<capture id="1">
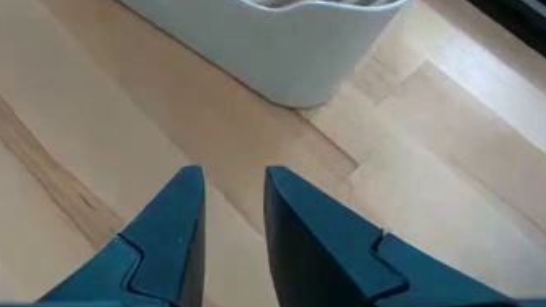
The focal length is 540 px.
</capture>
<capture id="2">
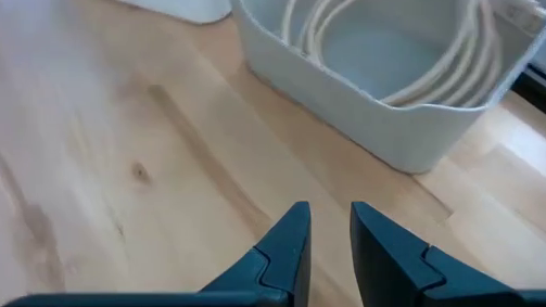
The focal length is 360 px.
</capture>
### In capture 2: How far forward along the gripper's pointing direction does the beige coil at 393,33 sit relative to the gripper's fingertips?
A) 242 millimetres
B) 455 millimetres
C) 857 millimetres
A

